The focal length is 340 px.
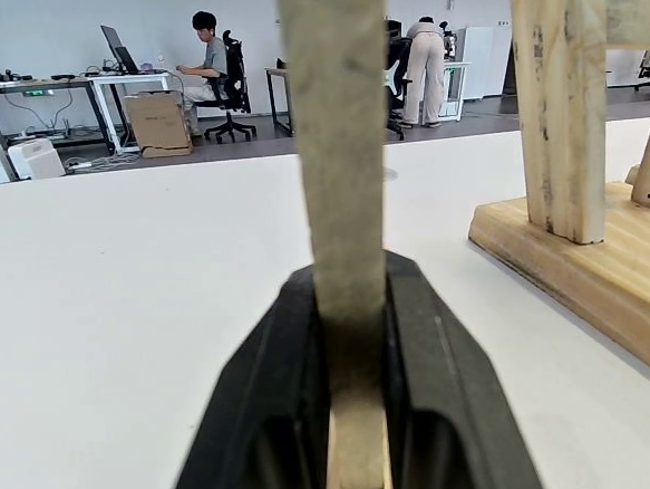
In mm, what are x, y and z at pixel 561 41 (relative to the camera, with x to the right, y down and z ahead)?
(104, -89, 148)

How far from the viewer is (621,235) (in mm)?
189

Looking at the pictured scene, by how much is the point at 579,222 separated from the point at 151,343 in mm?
232

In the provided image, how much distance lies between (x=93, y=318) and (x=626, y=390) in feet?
0.866

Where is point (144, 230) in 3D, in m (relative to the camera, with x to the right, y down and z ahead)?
(-0.149, -0.011, 0.283)

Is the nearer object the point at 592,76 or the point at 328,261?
the point at 328,261

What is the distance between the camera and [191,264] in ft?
0.778

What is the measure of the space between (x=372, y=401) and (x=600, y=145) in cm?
16.8

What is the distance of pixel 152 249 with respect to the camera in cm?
25.5

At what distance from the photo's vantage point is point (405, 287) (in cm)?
6.9

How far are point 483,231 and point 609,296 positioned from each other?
8.6cm

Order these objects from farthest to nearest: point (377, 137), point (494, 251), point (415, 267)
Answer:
point (494, 251), point (415, 267), point (377, 137)

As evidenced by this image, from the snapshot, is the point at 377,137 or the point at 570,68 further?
the point at 570,68

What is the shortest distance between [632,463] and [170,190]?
386 millimetres

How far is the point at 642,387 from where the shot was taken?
0.449 feet

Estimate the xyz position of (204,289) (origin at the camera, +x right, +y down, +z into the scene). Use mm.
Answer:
(-76, 28, 213)

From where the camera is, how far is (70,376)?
158mm

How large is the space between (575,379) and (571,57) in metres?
0.140

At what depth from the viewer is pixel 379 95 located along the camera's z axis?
0.051 meters

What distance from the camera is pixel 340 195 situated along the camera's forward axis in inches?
2.27

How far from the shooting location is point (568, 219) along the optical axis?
0.593ft

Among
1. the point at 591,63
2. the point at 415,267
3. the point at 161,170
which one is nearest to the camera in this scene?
the point at 415,267

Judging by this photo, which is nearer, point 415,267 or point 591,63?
point 415,267
